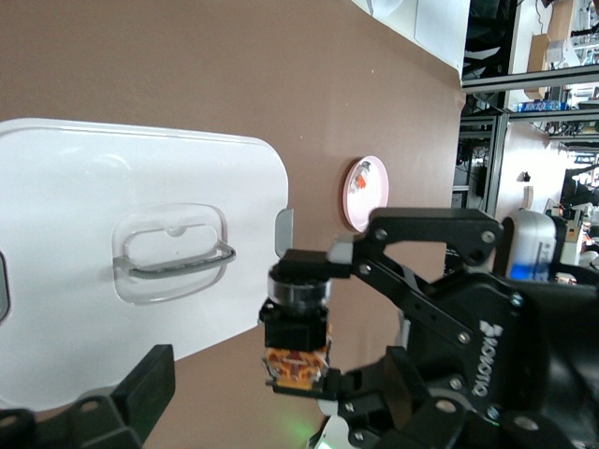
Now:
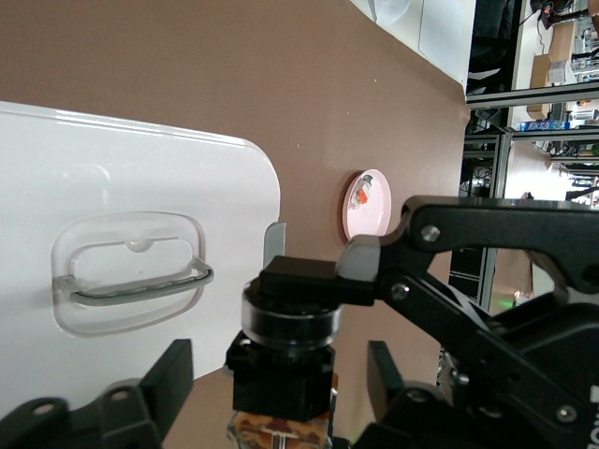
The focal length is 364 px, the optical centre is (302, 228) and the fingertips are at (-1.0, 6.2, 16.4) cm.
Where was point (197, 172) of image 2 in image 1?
[218, 169]
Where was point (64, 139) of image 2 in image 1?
[115, 148]
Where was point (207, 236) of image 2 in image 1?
[228, 222]
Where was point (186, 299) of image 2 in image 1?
[214, 274]
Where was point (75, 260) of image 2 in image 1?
[128, 244]
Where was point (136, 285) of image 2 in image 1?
[176, 263]
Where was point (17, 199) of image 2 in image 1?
[85, 197]
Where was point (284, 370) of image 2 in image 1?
[296, 321]
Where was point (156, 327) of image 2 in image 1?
[193, 297]
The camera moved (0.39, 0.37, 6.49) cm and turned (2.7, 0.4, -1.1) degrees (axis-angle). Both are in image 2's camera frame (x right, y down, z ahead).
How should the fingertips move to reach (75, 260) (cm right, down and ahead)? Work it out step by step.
Match in image 1: (128, 244)
Lens distortion: small
Corrected for the turn = (128, 244) rotated by (-2.7, -0.4, 1.1) degrees = (124, 258)
Parallax in x = 124 − 75 = 49 px
Pixels from centre = 124 − 302 = -178 px
Depth = (focal length × move right − pixels from centre × move ahead) ÷ parallax = (364 × 0.39 − (-178) × 6.49) ÷ 49 = (141.96 − (-1155.22)) ÷ 49 = 1297.18 ÷ 49 = 26.5 cm
Right of the camera ≈ -16.7 cm
Down from the camera ≈ 2.4 cm
Offset = (right, down, depth) − fingertips = (-16.7, 2.4, 26.5) − (-1.0, 6.2, 16.4) = (-15.7, -3.8, 10.1) cm
Between the fingers? no
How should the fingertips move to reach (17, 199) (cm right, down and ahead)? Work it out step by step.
Match in image 1: (85, 197)
Lens distortion: small
Corrected for the turn = (85, 197) rotated by (-2.7, -0.4, 1.1) degrees = (83, 210)
Parallax in x = 83 − 17 = 66 px
Pixels from centre = 83 − 302 = -219 px
Depth = (focal length × move right − pixels from centre × move ahead) ÷ parallax = (364 × 0.39 − (-219) × 6.49) ÷ 66 = (141.96 − (-1421.31)) ÷ 66 = 1563.27 ÷ 66 = 23.7 cm
Right of the camera ≈ -18.8 cm
Down from the camera ≈ -1.9 cm
Offset = (right, down, depth) − fingertips = (-18.8, -1.9, 23.7) − (-1.0, 6.2, 16.4) = (-17.8, -8.1, 7.3) cm
Between the fingers? no
